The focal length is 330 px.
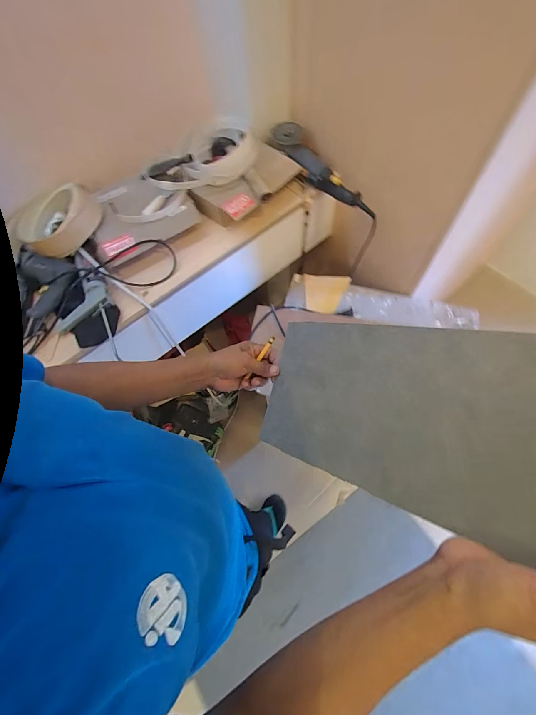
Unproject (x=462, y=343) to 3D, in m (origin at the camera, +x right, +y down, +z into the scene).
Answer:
(0.215, -0.015, 0.361)

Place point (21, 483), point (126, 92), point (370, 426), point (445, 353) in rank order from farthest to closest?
point (126, 92) → point (370, 426) → point (445, 353) → point (21, 483)

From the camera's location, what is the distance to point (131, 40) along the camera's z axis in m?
0.72

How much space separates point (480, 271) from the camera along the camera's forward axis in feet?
5.32

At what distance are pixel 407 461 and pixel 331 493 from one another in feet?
3.43

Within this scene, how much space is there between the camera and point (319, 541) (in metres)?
1.34

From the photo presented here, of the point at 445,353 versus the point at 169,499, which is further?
the point at 445,353

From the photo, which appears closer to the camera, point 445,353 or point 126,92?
point 445,353

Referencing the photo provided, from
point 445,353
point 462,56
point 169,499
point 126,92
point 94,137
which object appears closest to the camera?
point 169,499

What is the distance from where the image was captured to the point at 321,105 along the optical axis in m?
0.86

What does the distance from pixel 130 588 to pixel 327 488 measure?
48.25 inches

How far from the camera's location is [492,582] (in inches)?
10.36

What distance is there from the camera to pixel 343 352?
0.47 m

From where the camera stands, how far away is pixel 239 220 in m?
0.89

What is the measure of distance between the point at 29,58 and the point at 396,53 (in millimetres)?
849

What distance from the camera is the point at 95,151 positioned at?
40.86 inches

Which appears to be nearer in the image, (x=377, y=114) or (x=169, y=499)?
(x=169, y=499)

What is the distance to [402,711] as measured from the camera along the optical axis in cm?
104.2

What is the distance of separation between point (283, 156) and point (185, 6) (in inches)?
13.79

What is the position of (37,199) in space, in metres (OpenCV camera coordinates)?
(-0.592, -0.405, 0.839)

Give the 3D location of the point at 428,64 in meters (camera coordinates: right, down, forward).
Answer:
(0.367, -0.669, 0.745)

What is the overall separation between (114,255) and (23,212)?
273mm

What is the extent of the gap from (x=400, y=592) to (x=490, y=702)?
1.29 metres
